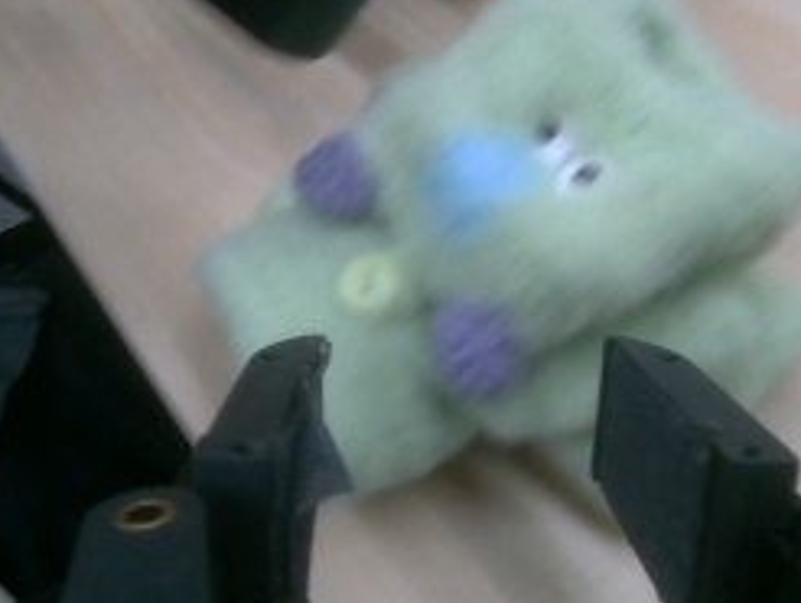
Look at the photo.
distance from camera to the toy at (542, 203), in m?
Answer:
Looks like 0.116 metres.
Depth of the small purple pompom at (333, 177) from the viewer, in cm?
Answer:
Roughly 11.6 centimetres from the viewpoint.
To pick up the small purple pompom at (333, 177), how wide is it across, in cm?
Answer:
About 1.1 centimetres, judging by the image.
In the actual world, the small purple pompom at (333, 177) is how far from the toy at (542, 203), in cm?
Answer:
roughly 3.4 centimetres
